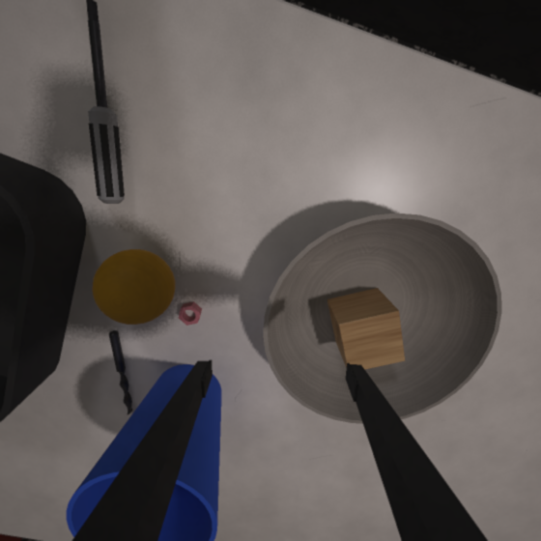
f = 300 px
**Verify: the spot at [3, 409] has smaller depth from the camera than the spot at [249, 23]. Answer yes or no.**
No.

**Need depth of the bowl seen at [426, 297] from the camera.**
0.235 m.

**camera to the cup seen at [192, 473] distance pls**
0.169 m.

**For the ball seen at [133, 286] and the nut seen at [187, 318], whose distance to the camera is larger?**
The nut.

